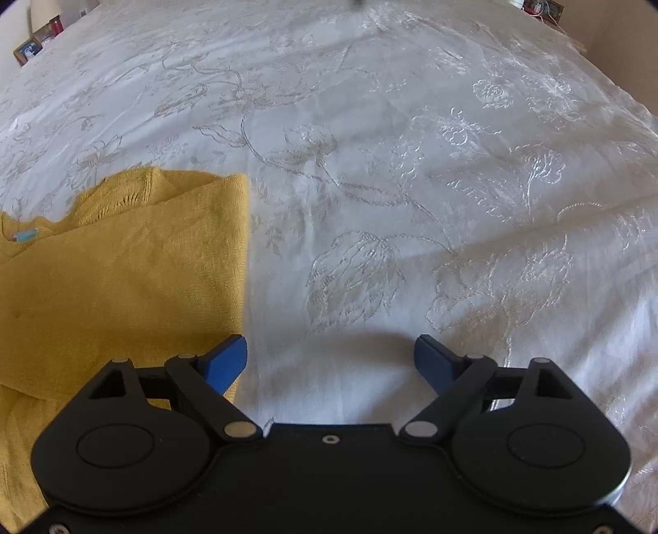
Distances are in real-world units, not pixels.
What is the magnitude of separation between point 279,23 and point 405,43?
203 mm

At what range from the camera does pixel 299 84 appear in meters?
0.252

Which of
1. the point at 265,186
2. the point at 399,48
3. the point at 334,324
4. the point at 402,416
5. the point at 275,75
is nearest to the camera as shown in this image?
the point at 402,416

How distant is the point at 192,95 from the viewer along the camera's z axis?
247mm

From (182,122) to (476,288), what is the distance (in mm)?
262

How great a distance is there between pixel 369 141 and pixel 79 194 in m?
0.247

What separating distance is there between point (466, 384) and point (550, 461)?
0.118 feet

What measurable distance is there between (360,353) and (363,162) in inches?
5.04

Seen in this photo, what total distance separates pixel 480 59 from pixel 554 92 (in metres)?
0.112

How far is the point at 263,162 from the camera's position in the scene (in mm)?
201

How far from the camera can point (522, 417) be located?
53 millimetres

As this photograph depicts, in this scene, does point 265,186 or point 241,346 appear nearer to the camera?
point 241,346

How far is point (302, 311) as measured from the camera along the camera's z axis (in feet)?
0.507

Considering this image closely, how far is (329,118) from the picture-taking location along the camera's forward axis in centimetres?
22.4

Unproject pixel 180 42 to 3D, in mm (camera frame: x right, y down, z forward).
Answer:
(-240, -355, 340)

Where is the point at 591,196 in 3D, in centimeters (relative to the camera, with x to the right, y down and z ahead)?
(19.0, -5.2, 16.0)

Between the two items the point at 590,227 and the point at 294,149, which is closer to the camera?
the point at 590,227

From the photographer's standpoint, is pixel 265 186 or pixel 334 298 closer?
pixel 334 298

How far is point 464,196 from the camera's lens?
0.603 ft

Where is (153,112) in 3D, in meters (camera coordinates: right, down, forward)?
(-0.176, -0.152, 0.235)

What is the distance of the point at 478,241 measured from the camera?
16.5 cm

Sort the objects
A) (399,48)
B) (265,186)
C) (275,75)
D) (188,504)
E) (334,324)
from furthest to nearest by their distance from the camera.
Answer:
(399,48) → (275,75) → (265,186) → (334,324) → (188,504)

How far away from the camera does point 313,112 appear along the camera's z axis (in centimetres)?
22.9
